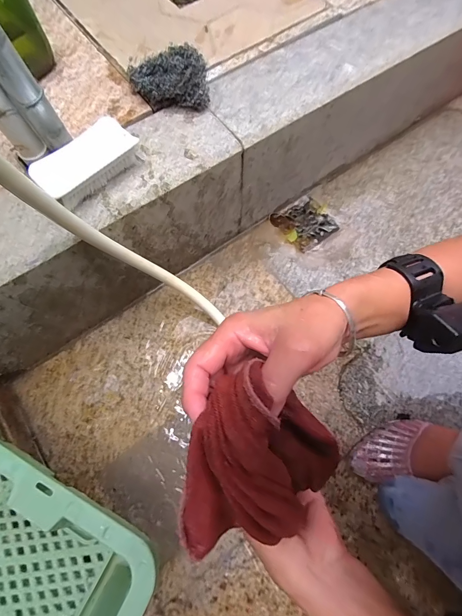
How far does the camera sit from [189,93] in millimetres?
407

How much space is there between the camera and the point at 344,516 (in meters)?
0.44

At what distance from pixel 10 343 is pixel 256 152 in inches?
16.98

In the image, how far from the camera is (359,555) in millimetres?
414

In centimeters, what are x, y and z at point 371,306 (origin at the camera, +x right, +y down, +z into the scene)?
(10.9, -0.1, 24.4)

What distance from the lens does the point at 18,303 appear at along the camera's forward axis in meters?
0.38

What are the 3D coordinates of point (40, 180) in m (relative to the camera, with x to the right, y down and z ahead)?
(-0.209, -0.140, 0.346)

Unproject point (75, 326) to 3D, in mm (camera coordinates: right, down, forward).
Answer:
(-247, 30, 501)

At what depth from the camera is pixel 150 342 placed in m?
0.53

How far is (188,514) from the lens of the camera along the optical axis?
0.18m

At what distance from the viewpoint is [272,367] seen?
0.639 feet

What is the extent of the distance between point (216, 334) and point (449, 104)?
826 millimetres

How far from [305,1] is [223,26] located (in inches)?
5.76

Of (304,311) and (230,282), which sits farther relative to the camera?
(230,282)

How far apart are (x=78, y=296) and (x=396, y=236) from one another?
55.4cm

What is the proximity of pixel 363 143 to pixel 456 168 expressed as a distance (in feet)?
0.66

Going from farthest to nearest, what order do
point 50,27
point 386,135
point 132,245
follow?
point 386,135, point 50,27, point 132,245

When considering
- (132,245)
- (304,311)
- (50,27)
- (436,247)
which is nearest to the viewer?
(304,311)

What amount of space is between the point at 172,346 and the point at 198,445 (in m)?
0.35

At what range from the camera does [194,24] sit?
19.42 inches

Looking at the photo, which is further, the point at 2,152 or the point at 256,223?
the point at 256,223

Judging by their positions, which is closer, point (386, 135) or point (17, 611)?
point (17, 611)

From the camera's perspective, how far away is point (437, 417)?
1.579ft
